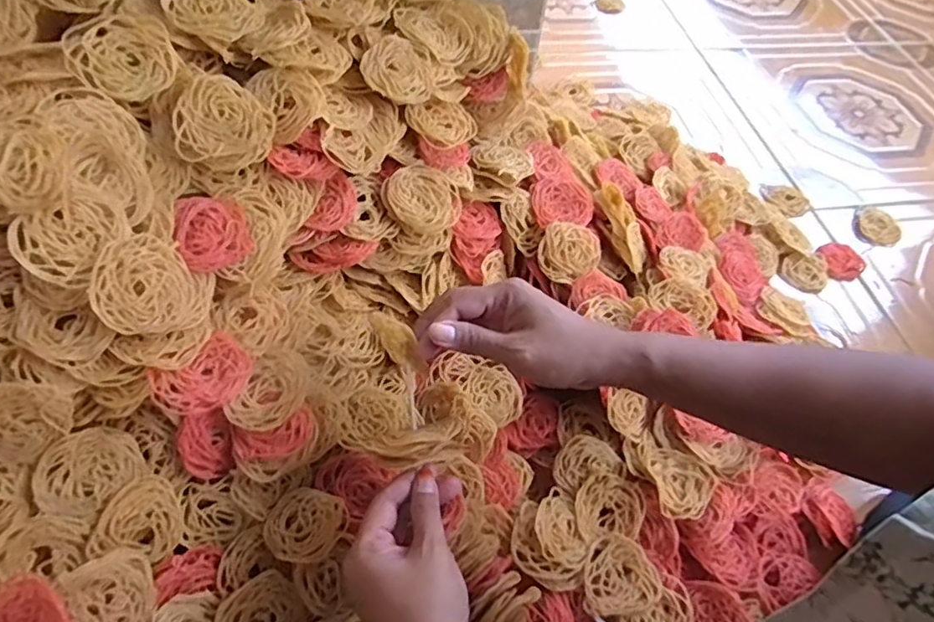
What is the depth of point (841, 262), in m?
0.75
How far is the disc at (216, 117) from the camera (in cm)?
43.2
